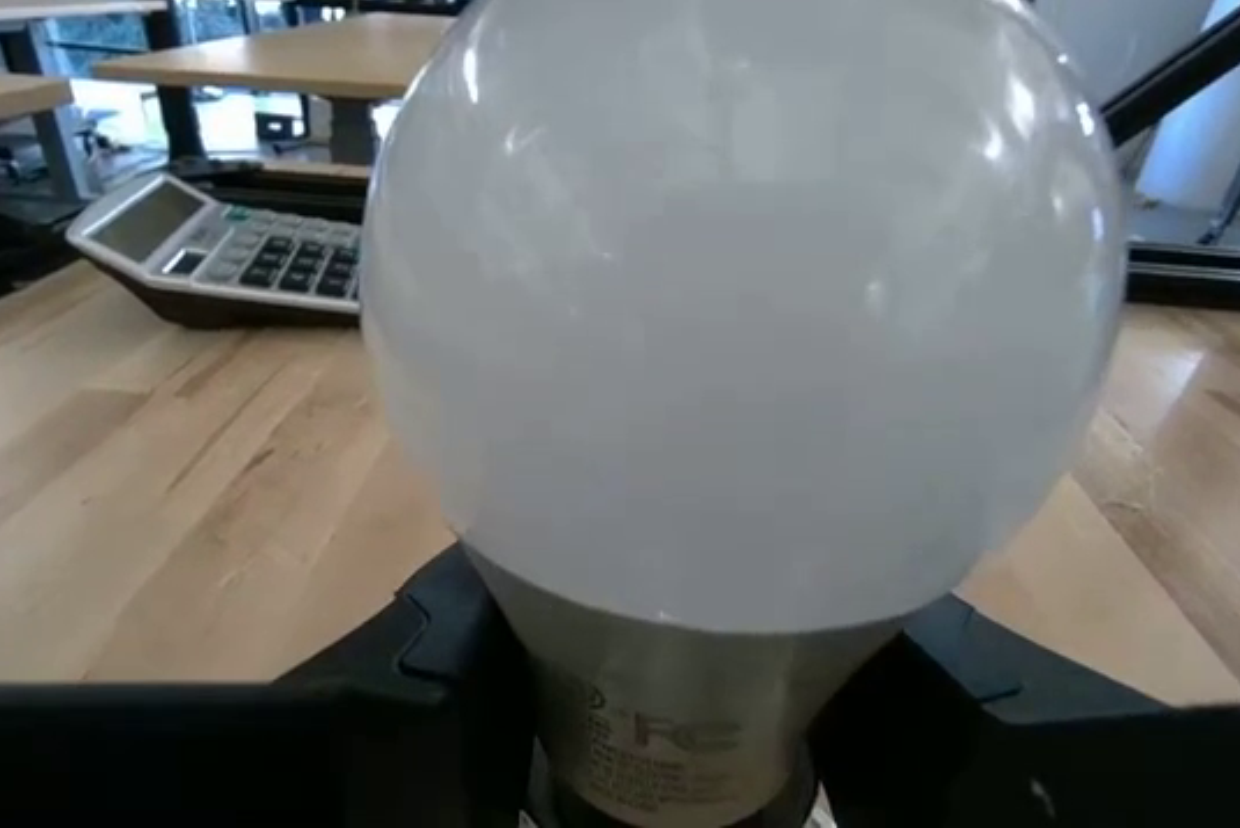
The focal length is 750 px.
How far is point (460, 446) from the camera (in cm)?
5.6
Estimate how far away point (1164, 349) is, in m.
0.330
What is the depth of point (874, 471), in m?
0.051
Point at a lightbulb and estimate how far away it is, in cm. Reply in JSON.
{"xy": [740, 318], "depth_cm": 4.7}
